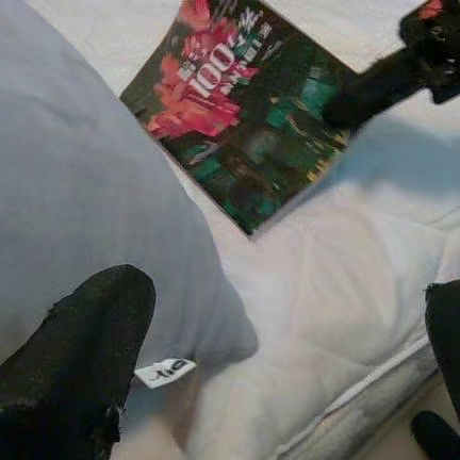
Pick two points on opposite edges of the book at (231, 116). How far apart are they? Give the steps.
Actual span ≈ 14.1 cm
Opposite edges: (188, 173), (298, 30)
Span in the image = sqrt((298 - 188)^2 + (173 - 30)^2) = 180 px
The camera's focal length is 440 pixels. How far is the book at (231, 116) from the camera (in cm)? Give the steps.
Depth = focal length * actual span / span in the image = 440 * 14.1 / 180 = 34.5 cm
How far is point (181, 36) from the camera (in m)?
0.390
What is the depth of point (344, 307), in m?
0.313
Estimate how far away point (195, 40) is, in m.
0.383
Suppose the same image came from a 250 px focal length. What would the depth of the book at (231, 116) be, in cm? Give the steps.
Depth = focal length * actual span / span in the image = 250 * 14.1 / 180 = 19.6 cm
